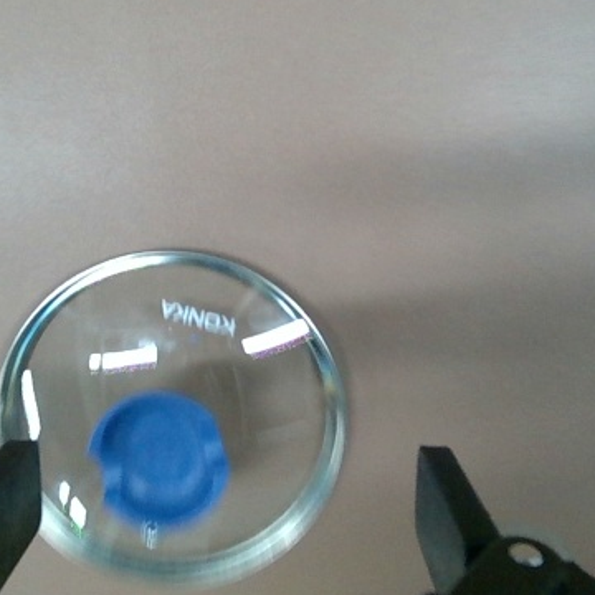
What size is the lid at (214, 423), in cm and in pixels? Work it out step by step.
Actual span ≈ 17.5 cm
Opposite edges: (2, 371), (339, 455)
Apparent span = √((339 - 2)² + (455 - 371)²) = 347 px
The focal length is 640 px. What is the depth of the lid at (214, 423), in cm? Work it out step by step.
Distance from the camera = focal length × actual span / apparent span = 640 × 17.5 / 347 = 32.3 cm
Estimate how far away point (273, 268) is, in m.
0.319
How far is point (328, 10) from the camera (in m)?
0.308
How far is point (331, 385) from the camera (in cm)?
32.4
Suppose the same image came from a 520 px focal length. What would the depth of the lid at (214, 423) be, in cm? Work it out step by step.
Distance from the camera = focal length × actual span / apparent span = 520 × 17.5 / 347 = 26.2 cm
